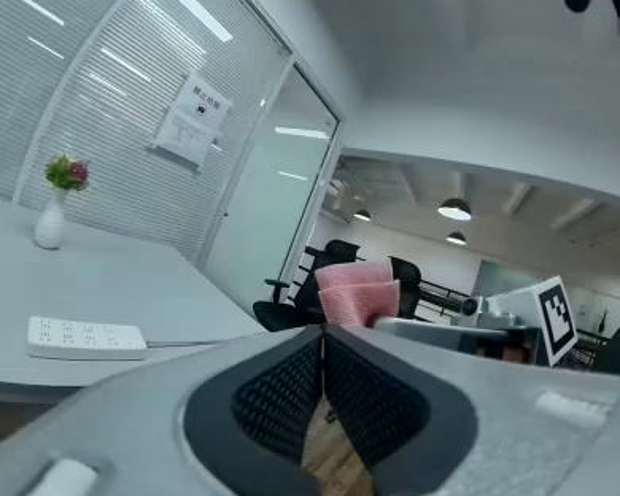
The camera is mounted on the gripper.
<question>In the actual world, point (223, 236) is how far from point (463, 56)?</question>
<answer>approximately 3.19 meters</answer>
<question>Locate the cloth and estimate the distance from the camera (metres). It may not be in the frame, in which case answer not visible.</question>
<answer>(353, 293), 0.17 meters</answer>
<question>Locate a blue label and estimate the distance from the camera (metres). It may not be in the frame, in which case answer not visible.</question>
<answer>not visible</answer>
